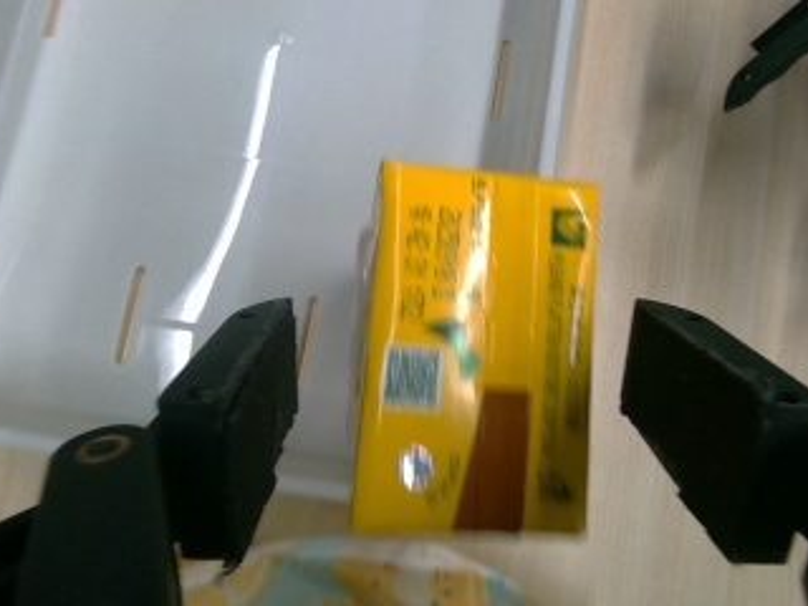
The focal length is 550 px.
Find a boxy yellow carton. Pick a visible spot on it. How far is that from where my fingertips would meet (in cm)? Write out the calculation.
Where the fingertips would meet: pixel (461, 339), depth ≈ 11.4 cm
Boxy yellow carton: pixel (470, 463), depth ≈ 9.1 cm
Ahead = object depth − fingertip depth = 9.1 − 11.4 = -2.3 cm
Right of the fingertips ≈ 0.0 cm
Down from the fingertips ≈ 1.9 cm
Straight-line distance = √(ahead² + right² + down²) = √((-2.3)² + 0.0² + 1.9²) = 3.0 cm
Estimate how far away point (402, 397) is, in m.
0.092
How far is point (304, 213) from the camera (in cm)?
20.9
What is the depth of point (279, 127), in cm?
21.3
